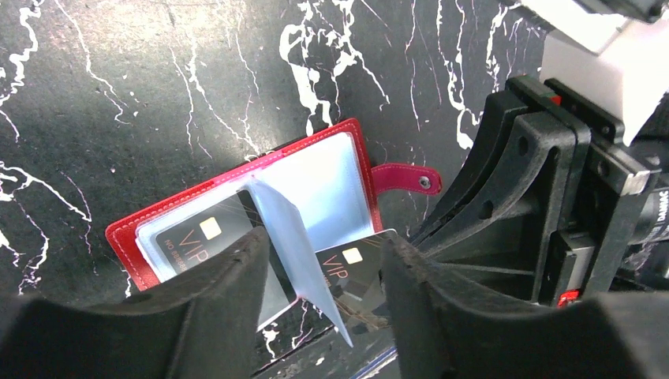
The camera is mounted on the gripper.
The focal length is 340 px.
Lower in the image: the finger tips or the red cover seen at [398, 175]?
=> The finger tips
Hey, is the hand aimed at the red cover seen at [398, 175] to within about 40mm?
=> No
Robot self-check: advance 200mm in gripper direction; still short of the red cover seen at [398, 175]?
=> No
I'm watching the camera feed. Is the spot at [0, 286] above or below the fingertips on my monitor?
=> Below
